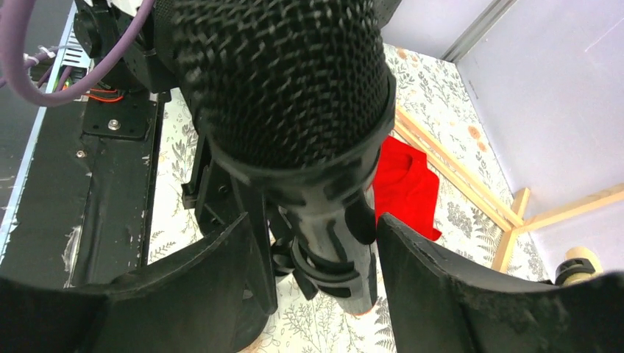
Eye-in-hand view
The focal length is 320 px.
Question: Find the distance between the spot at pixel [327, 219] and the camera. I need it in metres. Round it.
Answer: about 0.12 m

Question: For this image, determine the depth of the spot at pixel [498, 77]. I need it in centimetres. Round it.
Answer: about 76 cm

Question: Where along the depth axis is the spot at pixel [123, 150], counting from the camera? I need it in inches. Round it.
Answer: about 16 in

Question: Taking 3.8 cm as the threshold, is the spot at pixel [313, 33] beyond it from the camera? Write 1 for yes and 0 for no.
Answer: 1

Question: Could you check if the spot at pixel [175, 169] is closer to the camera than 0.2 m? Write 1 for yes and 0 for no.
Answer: 0

